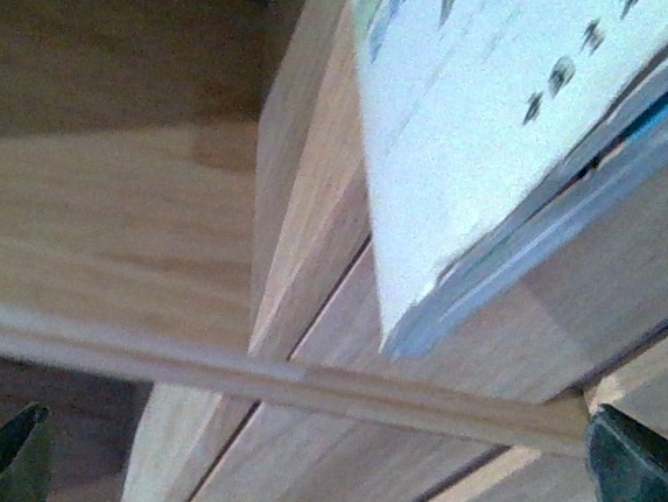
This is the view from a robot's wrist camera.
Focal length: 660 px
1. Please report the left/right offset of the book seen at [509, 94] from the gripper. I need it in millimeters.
right by 33mm
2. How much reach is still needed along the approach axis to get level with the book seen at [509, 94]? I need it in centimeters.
3.3cm
